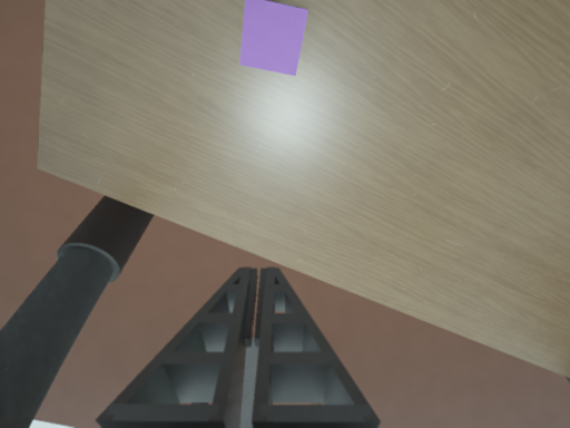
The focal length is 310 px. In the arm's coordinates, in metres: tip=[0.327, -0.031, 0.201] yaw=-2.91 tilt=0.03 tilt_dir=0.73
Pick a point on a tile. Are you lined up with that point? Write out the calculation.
Tile: pixel (272, 36)
Spot straight below the gripper: (281, 82)
Gap right in the image ≈ -0.009 m
Gap up in the image ≈ 0.042 m
Image right, in the arm's axes = (cos(yaw), sin(yaw)) = (cos(-2.91), sin(-2.91)) = (-0.973, -0.230)
Image up, in the arm's axes = (-sin(yaw), cos(yaw)) = (0.230, -0.973)
Move = gap right × image right + gap up × image up = -0.009 × (-0.973, -0.230) + 0.042 × (0.230, -0.973) = (0.018, -0.039) m
New position = tip + move = (0.327, -0.031) + (0.018, -0.039) = (0.345, -0.070) m
Distance to move = √(0.018² + (-0.039)²) = 0.043 m
Lined up (within 0.02 m)? 0.043 ≥ 0.02, so no
